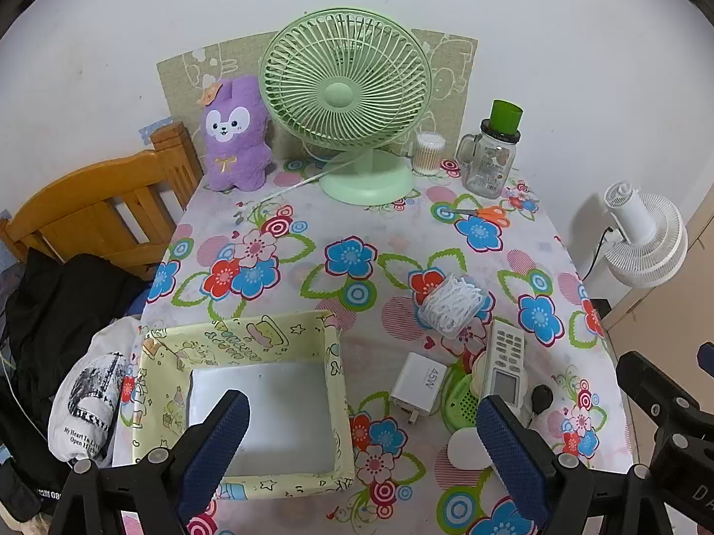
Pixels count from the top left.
[request] What width must the gripper clear to close on the white charger?
A. 9.4 centimetres
B. 2.3 centimetres
C. 4.6 centimetres
[reply] C
[request] Depth reading at the white charger?
A. 126.2 centimetres
B. 30.3 centimetres
C. 14.8 centimetres
D. 61.8 centimetres
[reply] B
